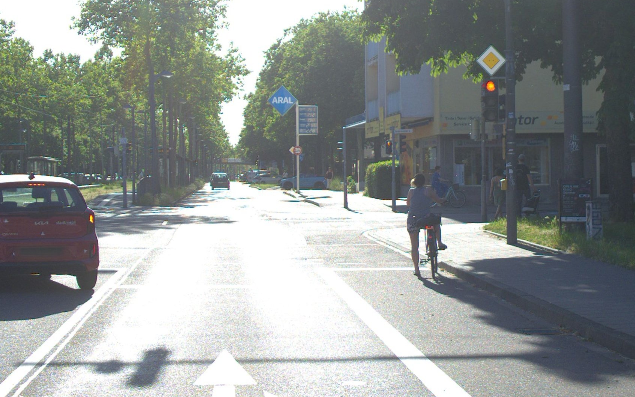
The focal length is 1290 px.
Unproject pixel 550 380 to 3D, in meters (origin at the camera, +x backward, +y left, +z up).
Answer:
(-9.87, -1.79, -1.39)

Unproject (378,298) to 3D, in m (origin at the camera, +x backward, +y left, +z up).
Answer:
(-15.93, -0.75, -1.23)

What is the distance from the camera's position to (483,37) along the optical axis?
87.0 ft

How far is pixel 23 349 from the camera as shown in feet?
36.5

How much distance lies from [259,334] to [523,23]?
1562 centimetres

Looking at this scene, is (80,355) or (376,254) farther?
(376,254)

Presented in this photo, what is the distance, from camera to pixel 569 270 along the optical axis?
707 inches

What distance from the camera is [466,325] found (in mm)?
13293

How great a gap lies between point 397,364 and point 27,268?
689cm

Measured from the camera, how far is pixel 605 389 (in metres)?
9.50

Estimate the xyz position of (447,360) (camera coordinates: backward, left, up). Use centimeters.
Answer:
(-1081, -109, -135)

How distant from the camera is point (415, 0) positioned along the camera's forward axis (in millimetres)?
26701

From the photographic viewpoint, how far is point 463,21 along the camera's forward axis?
2976cm

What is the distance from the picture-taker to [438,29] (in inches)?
1095

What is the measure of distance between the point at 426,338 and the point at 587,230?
11.5 meters

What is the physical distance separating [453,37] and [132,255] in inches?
343

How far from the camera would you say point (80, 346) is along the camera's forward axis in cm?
1147

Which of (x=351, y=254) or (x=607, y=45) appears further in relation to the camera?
(x=607, y=45)

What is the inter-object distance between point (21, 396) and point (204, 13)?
54.2 meters

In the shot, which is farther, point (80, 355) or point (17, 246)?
point (17, 246)

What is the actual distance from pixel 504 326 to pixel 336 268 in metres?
7.20

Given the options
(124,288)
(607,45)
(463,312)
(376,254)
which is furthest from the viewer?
(607,45)

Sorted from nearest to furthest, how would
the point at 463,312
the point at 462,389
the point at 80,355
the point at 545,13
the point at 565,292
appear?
the point at 462,389 → the point at 80,355 → the point at 463,312 → the point at 565,292 → the point at 545,13
